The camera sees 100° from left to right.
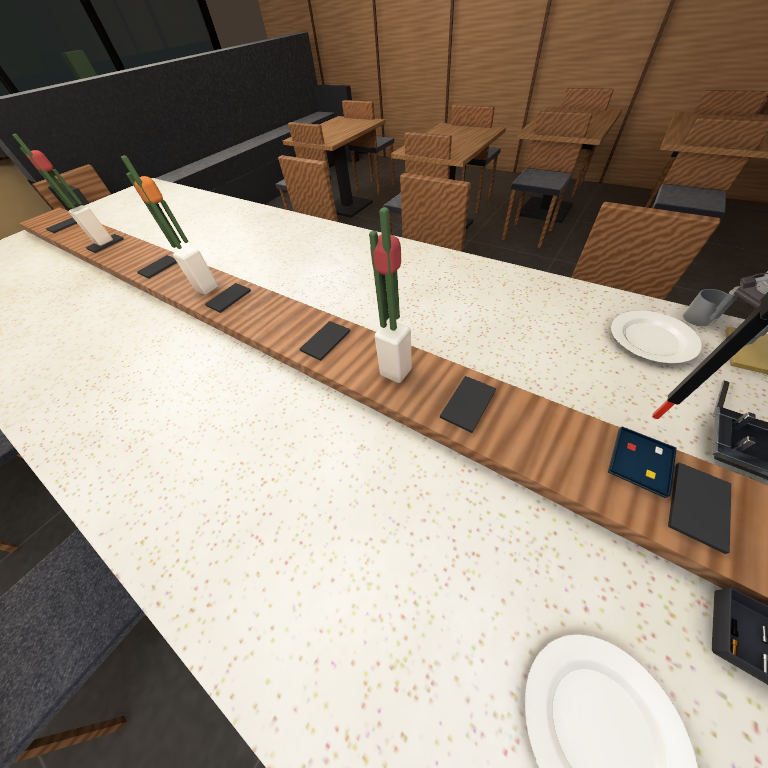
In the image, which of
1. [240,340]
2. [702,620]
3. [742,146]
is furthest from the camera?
[742,146]

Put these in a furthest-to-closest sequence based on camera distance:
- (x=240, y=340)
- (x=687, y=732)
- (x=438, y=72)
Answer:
(x=438, y=72)
(x=240, y=340)
(x=687, y=732)

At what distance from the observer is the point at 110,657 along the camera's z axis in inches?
51.96

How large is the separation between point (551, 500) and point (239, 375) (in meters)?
1.061

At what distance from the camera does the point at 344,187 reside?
3.644m

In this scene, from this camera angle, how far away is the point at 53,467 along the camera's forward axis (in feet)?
3.216

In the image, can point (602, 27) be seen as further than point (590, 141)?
Yes

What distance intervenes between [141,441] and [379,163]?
16.798 ft

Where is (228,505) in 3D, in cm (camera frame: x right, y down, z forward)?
(-42.0, 32.8, 85.9)

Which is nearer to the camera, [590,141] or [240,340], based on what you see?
[240,340]

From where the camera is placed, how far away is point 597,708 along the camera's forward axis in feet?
1.859

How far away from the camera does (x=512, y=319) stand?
122.0cm

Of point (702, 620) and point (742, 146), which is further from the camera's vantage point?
point (742, 146)

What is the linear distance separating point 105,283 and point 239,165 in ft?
9.465

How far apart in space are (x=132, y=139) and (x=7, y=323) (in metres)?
2.705

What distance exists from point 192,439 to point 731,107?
14.367ft

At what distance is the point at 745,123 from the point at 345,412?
3.207 meters

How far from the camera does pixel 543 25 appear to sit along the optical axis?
10.177 ft

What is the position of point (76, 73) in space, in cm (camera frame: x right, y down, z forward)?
(-292.8, -295.6, 302.8)

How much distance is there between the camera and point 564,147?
263.1 cm

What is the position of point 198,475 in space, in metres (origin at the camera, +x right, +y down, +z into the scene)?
(-0.538, 0.265, 0.922)

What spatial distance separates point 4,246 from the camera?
6.710ft

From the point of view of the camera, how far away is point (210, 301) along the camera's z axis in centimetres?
134.6
